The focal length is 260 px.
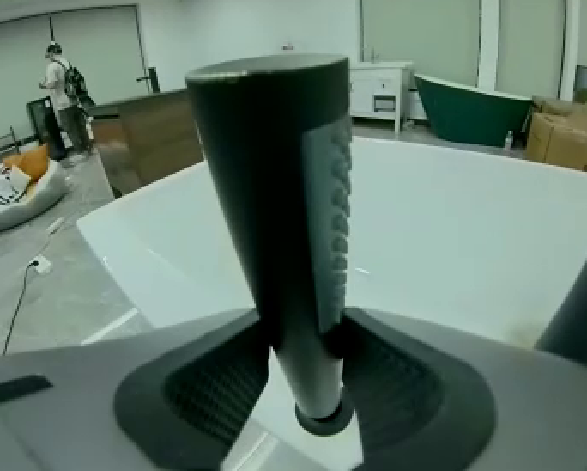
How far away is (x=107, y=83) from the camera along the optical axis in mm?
3791

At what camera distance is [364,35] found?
9.215ft

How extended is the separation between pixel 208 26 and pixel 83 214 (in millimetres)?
4517

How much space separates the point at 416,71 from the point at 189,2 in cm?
481.5

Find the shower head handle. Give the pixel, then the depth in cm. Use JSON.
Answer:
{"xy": [297, 248], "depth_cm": 6.3}

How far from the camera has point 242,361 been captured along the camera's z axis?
0.081 meters

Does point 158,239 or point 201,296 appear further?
point 158,239

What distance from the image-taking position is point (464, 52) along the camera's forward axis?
2.243m

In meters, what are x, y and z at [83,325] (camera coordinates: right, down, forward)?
(-0.902, 0.431, 0.966)

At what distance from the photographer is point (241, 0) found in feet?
10.827

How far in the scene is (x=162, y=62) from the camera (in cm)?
423.2

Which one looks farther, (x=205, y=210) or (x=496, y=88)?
(x=496, y=88)

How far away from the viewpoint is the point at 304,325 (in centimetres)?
7.9

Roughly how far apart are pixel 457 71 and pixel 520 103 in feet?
3.435

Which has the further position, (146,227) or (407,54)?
(407,54)

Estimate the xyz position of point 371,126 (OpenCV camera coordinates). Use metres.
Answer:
(1.024, -1.391, 3.058)

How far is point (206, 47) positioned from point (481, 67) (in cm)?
493.7

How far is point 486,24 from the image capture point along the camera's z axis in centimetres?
185.4
